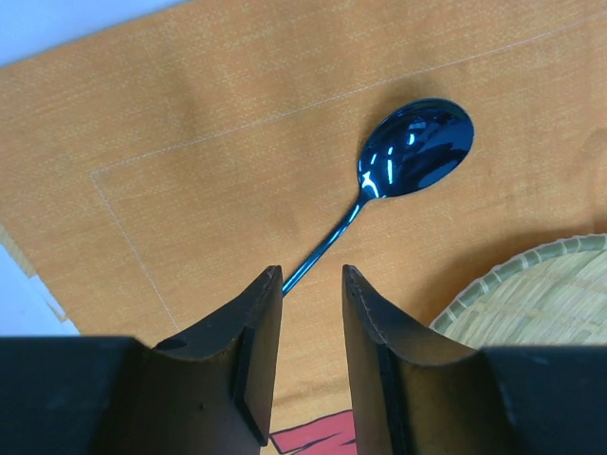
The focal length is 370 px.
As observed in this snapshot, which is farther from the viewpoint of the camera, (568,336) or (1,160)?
(568,336)

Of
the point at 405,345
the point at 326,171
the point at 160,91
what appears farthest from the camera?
the point at 326,171

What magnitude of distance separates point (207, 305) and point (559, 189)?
0.19 metres

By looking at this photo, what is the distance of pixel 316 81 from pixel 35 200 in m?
0.13

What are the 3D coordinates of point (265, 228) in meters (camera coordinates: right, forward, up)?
(-0.021, 0.180, 0.000)

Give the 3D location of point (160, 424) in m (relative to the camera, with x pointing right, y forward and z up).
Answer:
(-0.016, 0.040, -0.021)

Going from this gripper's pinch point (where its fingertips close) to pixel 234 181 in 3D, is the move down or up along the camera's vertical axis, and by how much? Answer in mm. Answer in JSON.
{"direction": "up", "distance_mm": 40}

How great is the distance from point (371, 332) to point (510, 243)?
0.491ft

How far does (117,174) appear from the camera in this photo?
160 mm

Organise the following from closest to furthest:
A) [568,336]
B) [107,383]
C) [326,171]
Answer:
[107,383]
[326,171]
[568,336]

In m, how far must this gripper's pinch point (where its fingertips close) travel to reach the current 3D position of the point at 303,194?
0.04

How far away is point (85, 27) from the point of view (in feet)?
0.45

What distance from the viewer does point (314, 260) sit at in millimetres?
188

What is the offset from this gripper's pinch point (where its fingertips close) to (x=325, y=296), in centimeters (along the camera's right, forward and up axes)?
(0.8, 5.2, -1.8)

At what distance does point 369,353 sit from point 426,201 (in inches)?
4.91

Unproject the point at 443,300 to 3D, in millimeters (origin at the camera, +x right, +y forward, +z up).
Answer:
(77, 211, -42)

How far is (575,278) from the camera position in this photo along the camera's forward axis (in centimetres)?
20.4

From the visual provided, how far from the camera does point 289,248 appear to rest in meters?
0.19

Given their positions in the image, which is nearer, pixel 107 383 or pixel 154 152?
pixel 107 383

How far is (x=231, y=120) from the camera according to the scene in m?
0.16

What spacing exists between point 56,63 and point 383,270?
17.1 centimetres

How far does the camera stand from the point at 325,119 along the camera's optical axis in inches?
6.32

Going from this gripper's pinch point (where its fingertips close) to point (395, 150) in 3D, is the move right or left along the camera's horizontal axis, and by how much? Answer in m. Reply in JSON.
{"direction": "right", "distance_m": 0.036}

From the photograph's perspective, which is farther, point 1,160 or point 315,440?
point 315,440

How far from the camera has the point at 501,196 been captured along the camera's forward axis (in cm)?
18.5

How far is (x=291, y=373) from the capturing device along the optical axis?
0.728 feet

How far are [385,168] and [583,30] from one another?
10.2 cm
